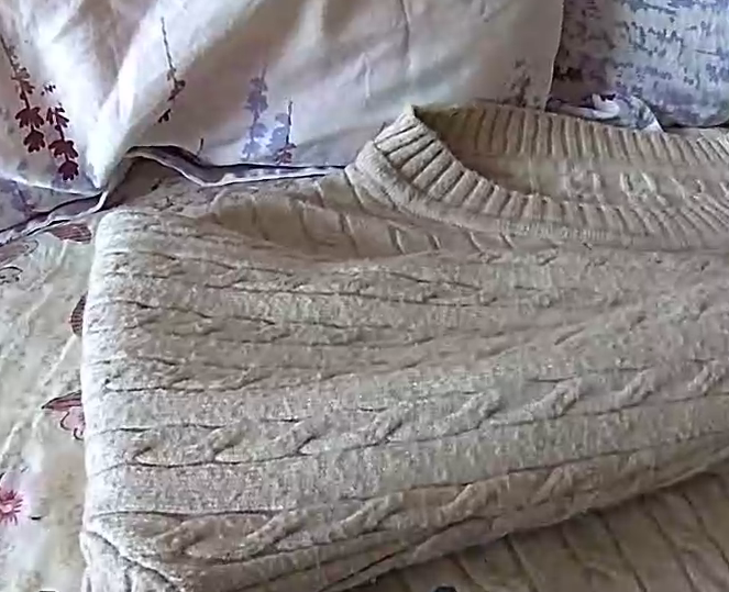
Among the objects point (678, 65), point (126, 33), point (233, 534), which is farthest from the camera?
point (678, 65)

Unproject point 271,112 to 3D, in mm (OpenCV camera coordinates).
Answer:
(-35, -74, 262)

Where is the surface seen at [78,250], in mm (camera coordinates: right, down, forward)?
(-113, -21, 254)

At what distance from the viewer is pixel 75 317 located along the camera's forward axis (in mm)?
226

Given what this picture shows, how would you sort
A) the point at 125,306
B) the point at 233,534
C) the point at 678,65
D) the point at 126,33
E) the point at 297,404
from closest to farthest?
the point at 233,534 < the point at 297,404 < the point at 125,306 < the point at 126,33 < the point at 678,65

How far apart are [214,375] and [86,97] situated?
0.128m

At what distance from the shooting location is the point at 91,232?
0.859 feet

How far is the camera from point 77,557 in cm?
15.1

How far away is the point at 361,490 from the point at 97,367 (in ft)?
0.273

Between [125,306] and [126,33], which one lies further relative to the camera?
[126,33]

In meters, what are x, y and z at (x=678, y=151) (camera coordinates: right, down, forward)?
(0.161, -0.080, 0.314)

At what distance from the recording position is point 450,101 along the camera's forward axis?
0.270m

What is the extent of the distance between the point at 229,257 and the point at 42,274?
0.082m

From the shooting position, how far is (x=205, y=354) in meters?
0.182

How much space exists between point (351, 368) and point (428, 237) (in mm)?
86

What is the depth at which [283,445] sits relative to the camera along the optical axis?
15.6cm

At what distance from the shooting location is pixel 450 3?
249mm

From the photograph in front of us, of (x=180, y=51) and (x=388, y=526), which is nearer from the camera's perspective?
(x=388, y=526)

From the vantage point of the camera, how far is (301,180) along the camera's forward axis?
28.5cm

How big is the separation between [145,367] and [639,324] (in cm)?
14.2

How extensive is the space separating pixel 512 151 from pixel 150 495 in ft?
0.722

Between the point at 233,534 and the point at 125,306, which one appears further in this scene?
the point at 125,306

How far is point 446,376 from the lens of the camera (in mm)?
174
